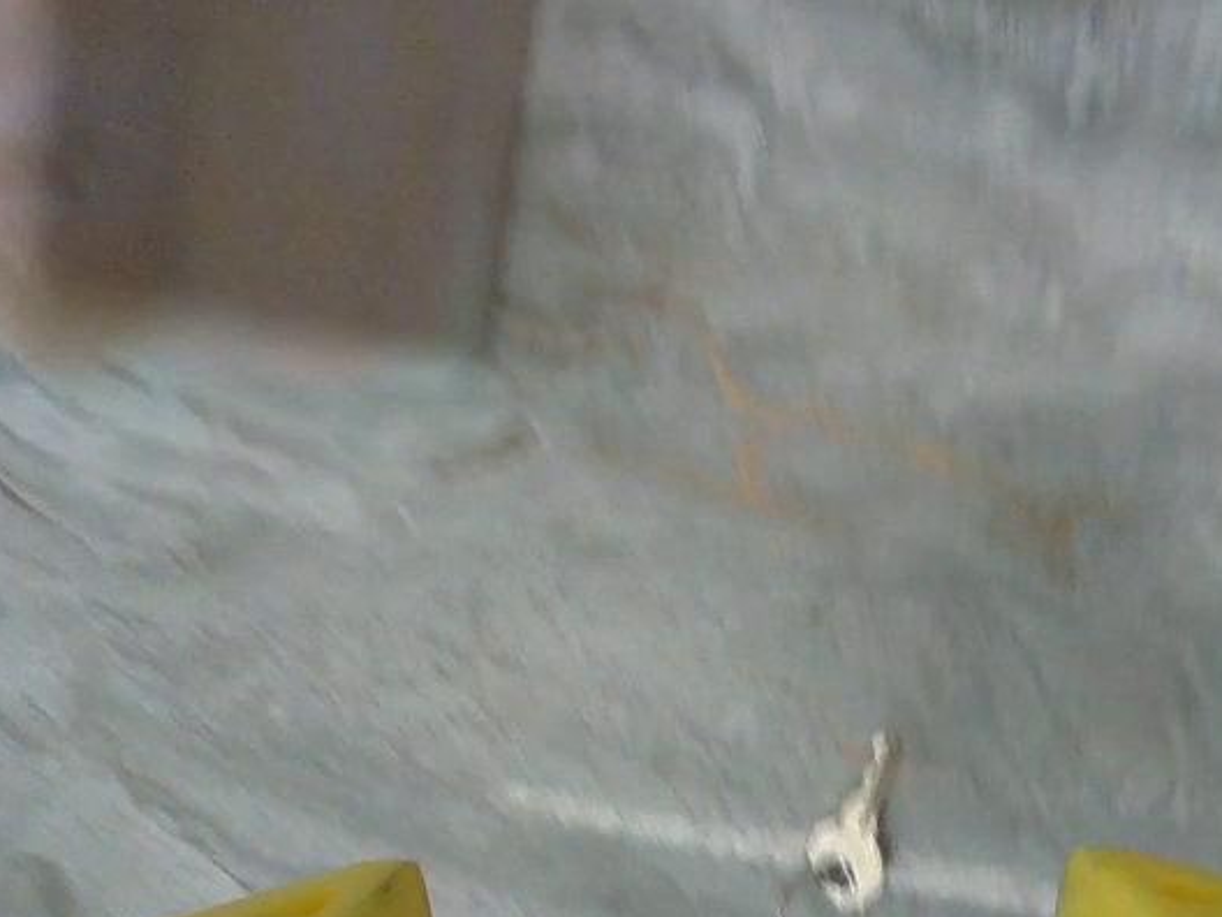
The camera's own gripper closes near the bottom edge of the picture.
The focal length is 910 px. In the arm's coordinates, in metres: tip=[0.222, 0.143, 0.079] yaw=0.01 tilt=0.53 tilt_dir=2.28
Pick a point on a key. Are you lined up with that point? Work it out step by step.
Key: pixel (859, 816)
Spot straight below the gripper: (874, 749)
Offset right in the picture ≈ -0.002 m
Offset up in the picture ≈ -0.012 m
Picture right, in the arm's axes = (cos(yaw), sin(yaw)) = (cos(0.01), sin(0.01)) = (1.000, 0.010)
Picture up, in the arm's axes = (-sin(yaw), cos(yaw)) = (-0.010, 1.000)
Move = offset right × picture right + offset up × picture up = -0.002 × (1.000, 0.010) + (-0.012) × (-0.010, 1.000) = (-0.002, -0.012) m
Goal = tip + move = (0.222, 0.143) + (-0.002, -0.012) = (0.220, 0.131) m
Length of the move = √((-0.002)² + (-0.012)²) = 0.012 m
Lined up (within 0.02 m)? 0.012 < 0.02, so yes
